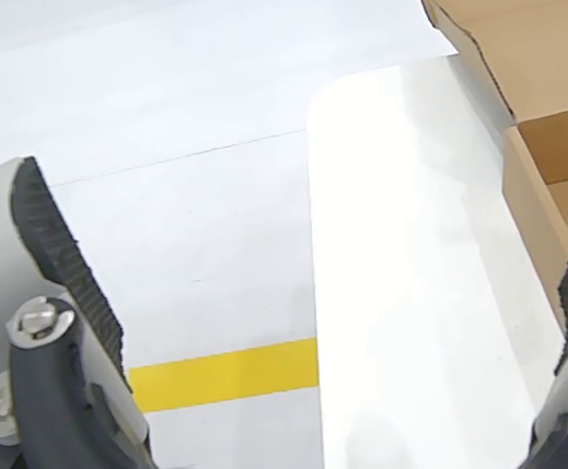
quick q: the spot at (208, 190) under 0.6 meters from the cam?
No

distance from camera to the spot at (185, 221)?
1.34 meters

Give me the depth of the spot at (406, 260).
0.36 meters

How far apart, point to point, are the spot at (33, 402) and the spot at (185, 405)?
1.05 meters

Say the depth of the spot at (140, 215).
1.38 meters

In terms of distance to the camera, which is greater: the spot at (185, 405) or the spot at (33, 402)?
The spot at (185, 405)

The spot at (26, 31) is how far from the camera?
2.12 meters

